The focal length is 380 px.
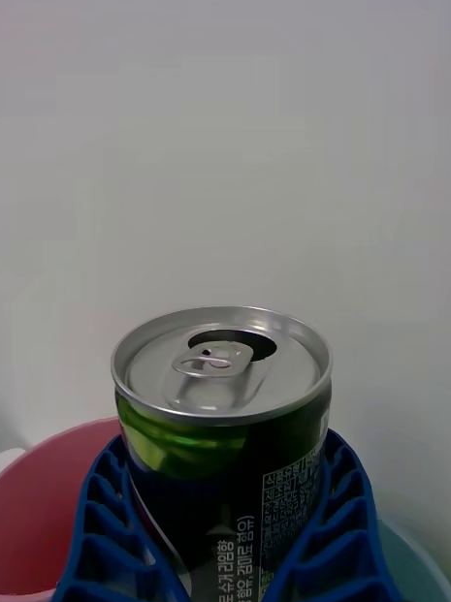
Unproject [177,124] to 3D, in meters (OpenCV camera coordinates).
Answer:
(-0.033, -0.119, 0.258)

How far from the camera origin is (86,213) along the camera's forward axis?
334 millimetres

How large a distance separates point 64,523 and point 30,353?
254 mm

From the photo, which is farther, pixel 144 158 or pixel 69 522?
pixel 69 522

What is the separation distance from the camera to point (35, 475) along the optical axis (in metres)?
0.33

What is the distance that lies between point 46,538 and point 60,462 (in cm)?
6.4

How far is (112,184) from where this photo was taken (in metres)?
0.31

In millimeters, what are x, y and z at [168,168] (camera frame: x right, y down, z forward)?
(-41, -96, 275)

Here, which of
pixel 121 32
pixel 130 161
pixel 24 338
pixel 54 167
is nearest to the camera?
pixel 121 32

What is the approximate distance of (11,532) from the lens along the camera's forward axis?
0.30 metres

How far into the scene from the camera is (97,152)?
11.81 inches

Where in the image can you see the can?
(224,434)

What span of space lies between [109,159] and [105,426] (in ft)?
0.77

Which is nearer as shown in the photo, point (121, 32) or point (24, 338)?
point (121, 32)

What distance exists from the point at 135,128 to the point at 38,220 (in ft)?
0.54

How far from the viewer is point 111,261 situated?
34.6 centimetres

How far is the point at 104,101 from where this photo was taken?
0.28m

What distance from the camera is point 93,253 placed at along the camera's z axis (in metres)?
0.35
